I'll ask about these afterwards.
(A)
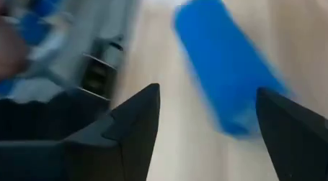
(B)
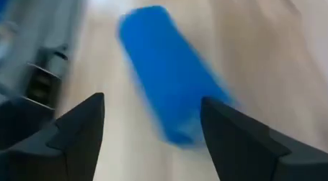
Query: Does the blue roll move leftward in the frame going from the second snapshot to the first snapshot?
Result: No
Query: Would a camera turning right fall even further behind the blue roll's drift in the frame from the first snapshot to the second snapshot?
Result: Yes
